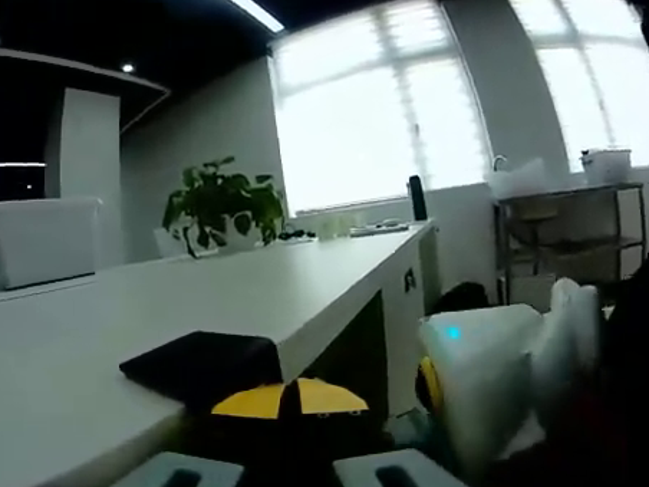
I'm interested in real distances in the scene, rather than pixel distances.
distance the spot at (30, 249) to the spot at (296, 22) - 3.0 m.
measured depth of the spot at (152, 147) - 3.4 m.
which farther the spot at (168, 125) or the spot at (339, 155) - The spot at (168, 125).
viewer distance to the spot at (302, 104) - 2.6 m.
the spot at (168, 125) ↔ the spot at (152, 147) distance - 0.4 m.
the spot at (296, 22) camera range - 2.5 m.
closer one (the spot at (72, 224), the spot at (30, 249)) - The spot at (30, 249).
